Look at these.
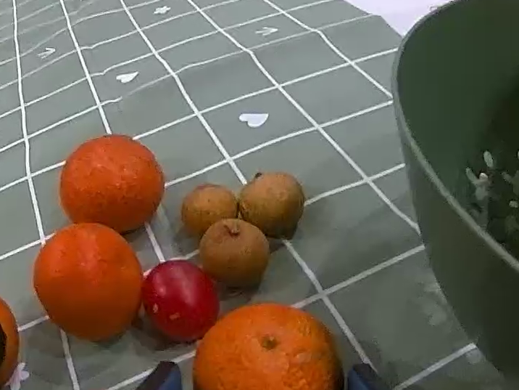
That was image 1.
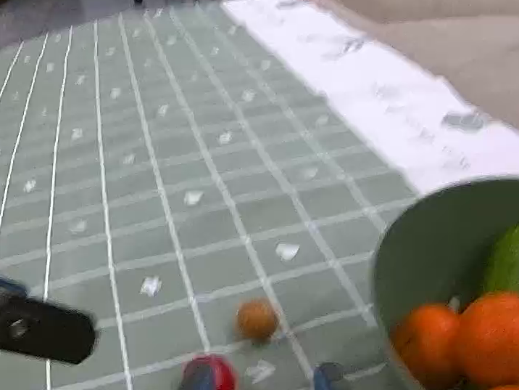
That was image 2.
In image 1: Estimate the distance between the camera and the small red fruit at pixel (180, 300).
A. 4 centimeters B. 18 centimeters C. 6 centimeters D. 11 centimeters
B
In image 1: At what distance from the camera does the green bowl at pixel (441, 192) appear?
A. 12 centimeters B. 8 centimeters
A
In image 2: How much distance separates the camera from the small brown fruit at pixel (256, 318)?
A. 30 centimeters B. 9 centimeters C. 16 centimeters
A
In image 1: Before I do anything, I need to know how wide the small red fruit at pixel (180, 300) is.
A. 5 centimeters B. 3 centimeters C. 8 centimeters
B
